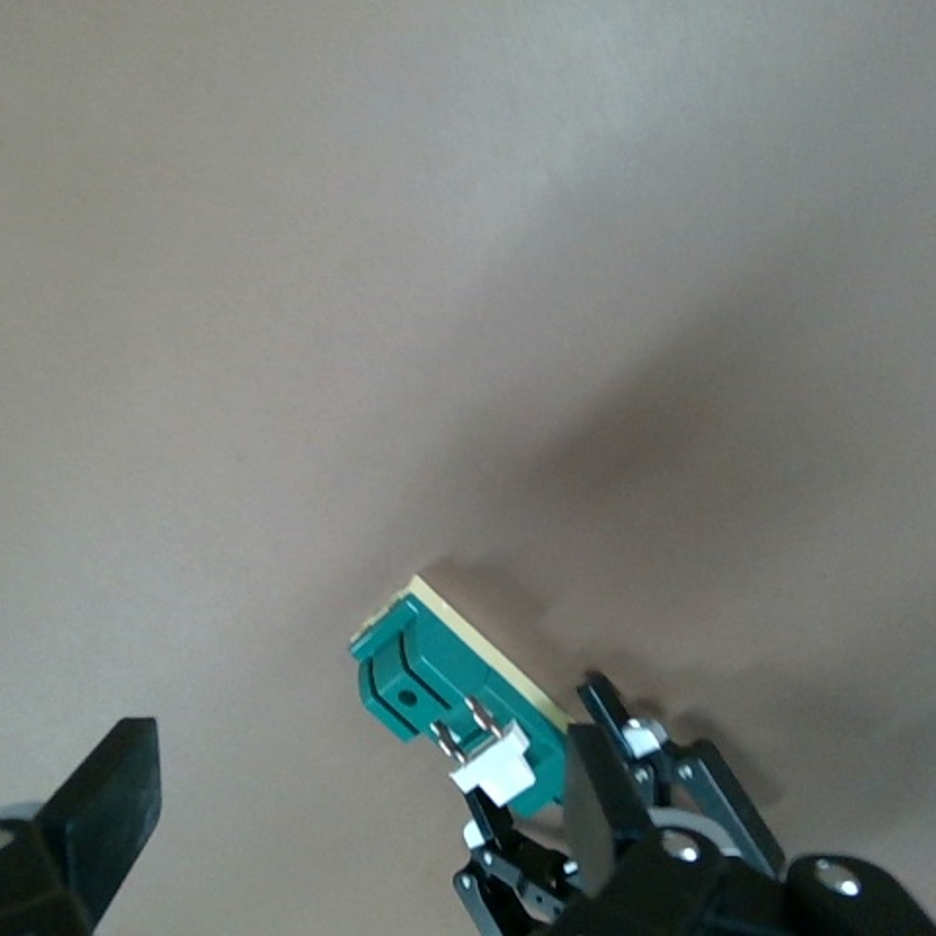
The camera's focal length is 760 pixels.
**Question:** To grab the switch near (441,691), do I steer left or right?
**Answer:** right

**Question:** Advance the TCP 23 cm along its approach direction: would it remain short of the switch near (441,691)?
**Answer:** Nope.

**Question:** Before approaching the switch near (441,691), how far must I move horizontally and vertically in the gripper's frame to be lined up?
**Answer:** 2.2 cm to the right, 5.4 cm down.

